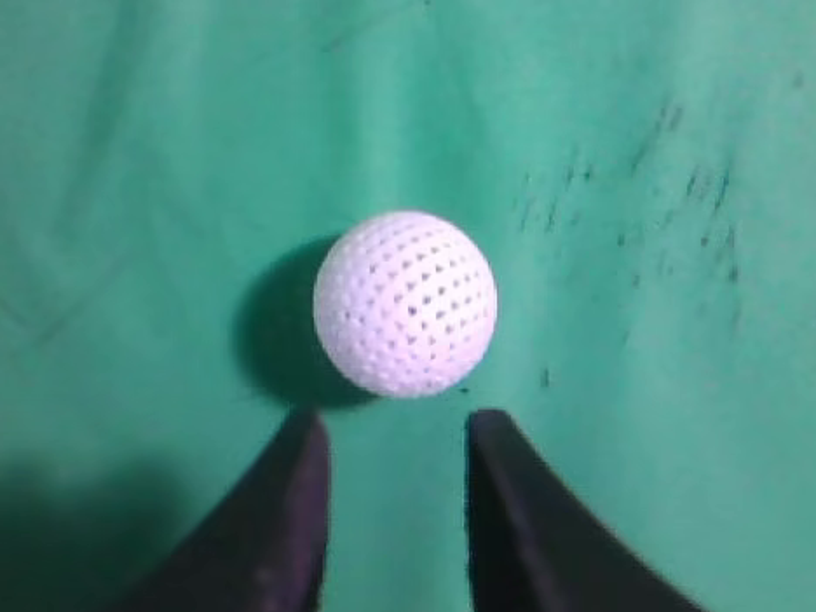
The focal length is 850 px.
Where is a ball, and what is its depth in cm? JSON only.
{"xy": [407, 306], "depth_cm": 17.2}
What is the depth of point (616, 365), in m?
0.210
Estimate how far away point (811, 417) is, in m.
0.208
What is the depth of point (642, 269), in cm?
21.0
